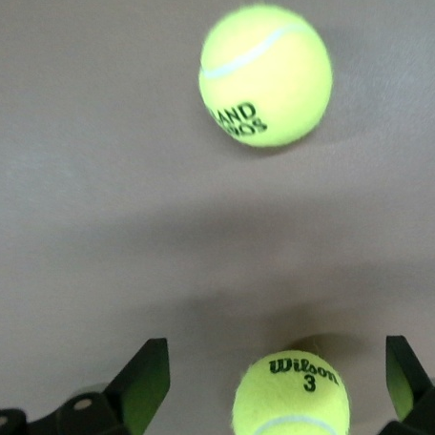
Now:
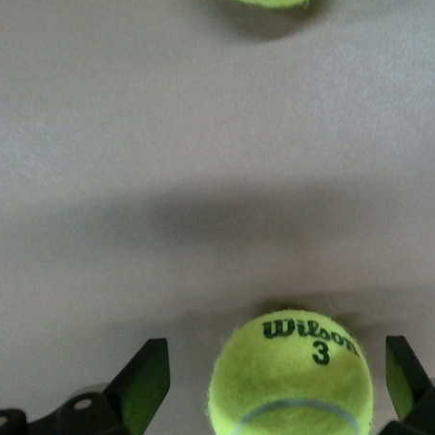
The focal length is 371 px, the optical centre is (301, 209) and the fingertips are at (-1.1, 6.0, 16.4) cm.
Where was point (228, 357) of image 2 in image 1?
[245, 387]
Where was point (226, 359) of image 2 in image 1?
[244, 388]
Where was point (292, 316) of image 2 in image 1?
[290, 356]
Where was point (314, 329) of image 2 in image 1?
[305, 366]
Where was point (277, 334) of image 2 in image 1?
[279, 370]
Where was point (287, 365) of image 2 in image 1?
[286, 393]
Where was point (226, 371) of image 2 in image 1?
[244, 397]
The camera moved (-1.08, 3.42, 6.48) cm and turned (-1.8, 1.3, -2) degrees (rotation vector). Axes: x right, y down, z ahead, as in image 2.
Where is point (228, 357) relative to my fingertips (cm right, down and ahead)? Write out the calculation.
In image 1: (245, 387)
Lens distortion: small, but the shift is too small to rely on once the turn is undone
Estimated depth ~ 14.9 cm
Right of the camera = (x - centre x) * depth / focal length = (228 - 301) * 14.9 / 371 = -2.9 cm
Down from the camera = (y - centre y) * depth / focal length = (357 - 209) * 14.9 / 371 = 5.9 cm
Offset = (right, down, depth) - fingertips = (-2.9, 5.9, 14.9) - (-1.1, 6.0, 16.4) = (-1.8, -0.1, -1.5) cm
Between the fingers? yes
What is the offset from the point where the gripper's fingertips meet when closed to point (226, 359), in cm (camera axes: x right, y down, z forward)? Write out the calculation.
In image 1: (244, 388)
Lens distortion: small, but the shift is too small to rely on once the turn is undone
Estimated depth ~ 14.9 cm
Right of the camera = (x - centre x) * depth / focal length = (226 - 301) * 14.9 / 371 = -3.0 cm
Down from the camera = (y - centre y) * depth / focal length = (359 - 209) * 14.9 / 371 = 6.0 cm
Offset = (right, down, depth) - fingertips = (-3.0, 6.0, 14.9) - (-1.1, 6.0, 16.4) = (-1.9, 0.0, -1.5) cm
Between the fingers? yes
